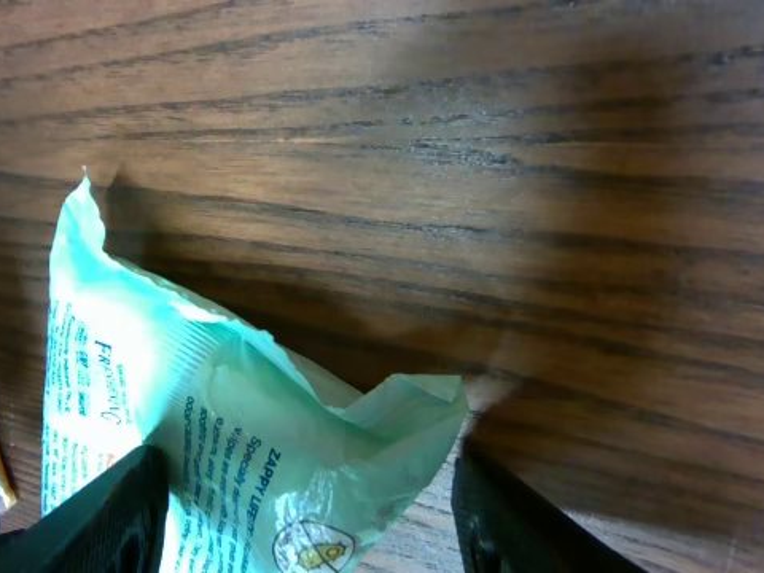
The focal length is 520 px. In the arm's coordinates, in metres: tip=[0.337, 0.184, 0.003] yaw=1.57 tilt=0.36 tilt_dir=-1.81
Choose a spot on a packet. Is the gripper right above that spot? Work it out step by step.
Packet: at (223, 416)
Spot straight below the gripper: (314, 473)
Error right in the picture ~ -0.009 m
Error up in the picture ~ 0.019 m
Picture right, in the arm's axes = (cos(yaw), sin(yaw)) = (cos(1.57), sin(1.57)) = (0.001, 1.000)
Picture up, in the arm's axes = (-sin(yaw), cos(yaw)) = (-1.000, 0.001)
Move = error right * picture right + error up * picture up = -0.009 * (0.001, 1.000) + 0.019 * (-1.000, 0.001) = (-0.019, -0.009) m
Goal = tip + move = (0.337, 0.184) + (-0.019, -0.009) = (0.318, 0.175) m
Distance to move = sqrt((-0.019)**2 + (-0.009)**2) = 0.021 m
Lined up (within 0.02 m)? 0.021 >= 0.02, so no
